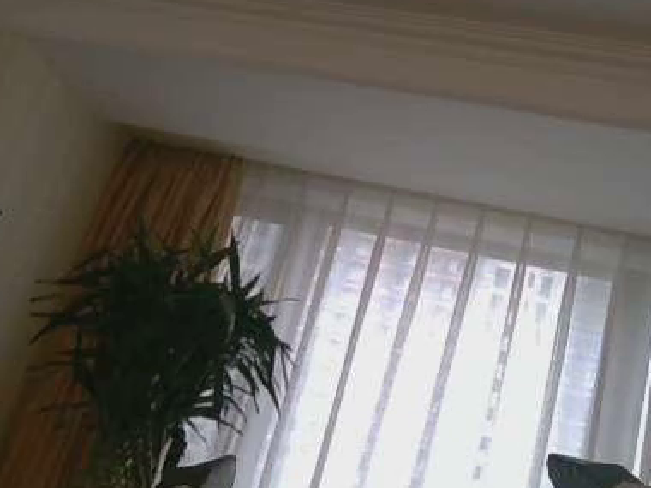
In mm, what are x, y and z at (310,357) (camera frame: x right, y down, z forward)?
(-55, 446, 2637)

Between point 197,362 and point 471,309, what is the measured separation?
1.172 meters

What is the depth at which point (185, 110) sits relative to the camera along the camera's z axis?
2.515 metres

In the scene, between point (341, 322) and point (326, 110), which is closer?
point (326, 110)

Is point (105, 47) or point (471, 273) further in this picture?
point (471, 273)

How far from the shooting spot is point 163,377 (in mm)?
1858

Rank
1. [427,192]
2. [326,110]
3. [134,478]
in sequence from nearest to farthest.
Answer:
[134,478] → [326,110] → [427,192]

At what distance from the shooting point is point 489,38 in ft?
6.420

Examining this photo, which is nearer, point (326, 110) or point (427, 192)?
point (326, 110)

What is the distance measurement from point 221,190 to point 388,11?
1100mm

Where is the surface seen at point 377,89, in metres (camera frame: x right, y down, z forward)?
(0.155, -0.444, 2.012)

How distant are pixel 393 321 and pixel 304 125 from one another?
823mm

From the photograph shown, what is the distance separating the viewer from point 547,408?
2.409 m

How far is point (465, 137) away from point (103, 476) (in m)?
1.468

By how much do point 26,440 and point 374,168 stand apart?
1.648m

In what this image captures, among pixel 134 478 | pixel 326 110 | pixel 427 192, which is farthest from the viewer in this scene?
pixel 427 192

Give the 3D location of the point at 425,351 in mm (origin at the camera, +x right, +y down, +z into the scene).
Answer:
(387, 416, 2562)

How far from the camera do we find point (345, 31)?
6.761ft

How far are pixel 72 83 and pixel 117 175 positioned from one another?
0.479m

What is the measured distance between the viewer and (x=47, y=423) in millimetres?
2524

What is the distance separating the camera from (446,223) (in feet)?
9.053

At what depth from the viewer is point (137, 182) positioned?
2885 mm

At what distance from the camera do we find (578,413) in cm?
238.9
